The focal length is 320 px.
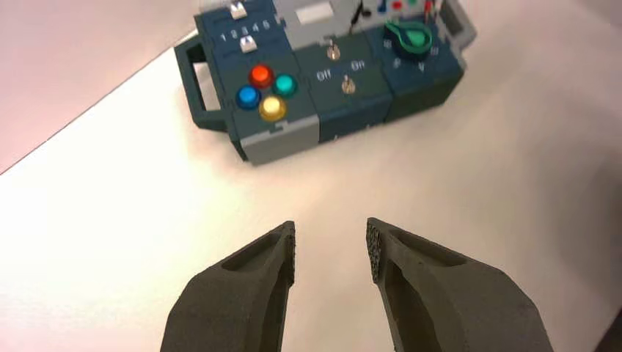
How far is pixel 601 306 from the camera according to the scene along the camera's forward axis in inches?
16.30

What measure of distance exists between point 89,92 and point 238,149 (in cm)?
26.5

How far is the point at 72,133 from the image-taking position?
47.9 cm

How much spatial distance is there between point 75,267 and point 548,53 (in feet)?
2.594

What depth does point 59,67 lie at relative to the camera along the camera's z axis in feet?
1.357

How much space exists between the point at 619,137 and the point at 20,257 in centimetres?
88.3

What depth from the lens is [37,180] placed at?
1.505ft

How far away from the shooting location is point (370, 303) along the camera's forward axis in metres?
0.415

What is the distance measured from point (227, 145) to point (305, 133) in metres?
0.136

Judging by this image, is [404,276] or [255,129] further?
[255,129]

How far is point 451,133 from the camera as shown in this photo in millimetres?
482

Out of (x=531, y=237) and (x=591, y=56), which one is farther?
(x=591, y=56)

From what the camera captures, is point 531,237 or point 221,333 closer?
point 221,333

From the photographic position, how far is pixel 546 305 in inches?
16.29

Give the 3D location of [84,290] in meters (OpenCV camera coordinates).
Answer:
(-0.299, 0.150, 0.417)

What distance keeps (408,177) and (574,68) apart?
1.131ft

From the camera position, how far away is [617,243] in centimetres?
43.7

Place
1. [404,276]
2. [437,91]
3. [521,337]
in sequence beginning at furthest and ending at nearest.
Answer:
1. [437,91]
2. [404,276]
3. [521,337]

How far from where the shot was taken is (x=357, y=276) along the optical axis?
425mm

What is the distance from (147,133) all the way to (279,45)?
0.787 ft

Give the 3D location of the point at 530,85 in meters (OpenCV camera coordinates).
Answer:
(0.354, -0.148, 0.506)

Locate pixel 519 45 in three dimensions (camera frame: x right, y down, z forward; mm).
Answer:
(350, -221, 526)

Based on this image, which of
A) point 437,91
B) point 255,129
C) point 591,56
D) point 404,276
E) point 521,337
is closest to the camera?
point 521,337
